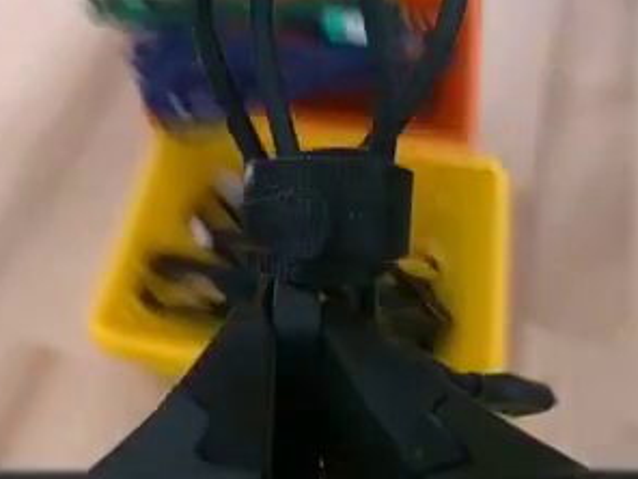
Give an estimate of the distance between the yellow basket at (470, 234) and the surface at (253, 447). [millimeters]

244 millimeters.

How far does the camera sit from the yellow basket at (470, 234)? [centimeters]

29.8 centimeters.

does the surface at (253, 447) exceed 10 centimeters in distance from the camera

No.

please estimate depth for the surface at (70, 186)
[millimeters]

368 millimeters.

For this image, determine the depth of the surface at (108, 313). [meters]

0.260 meters.

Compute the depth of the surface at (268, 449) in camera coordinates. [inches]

2.6 inches.

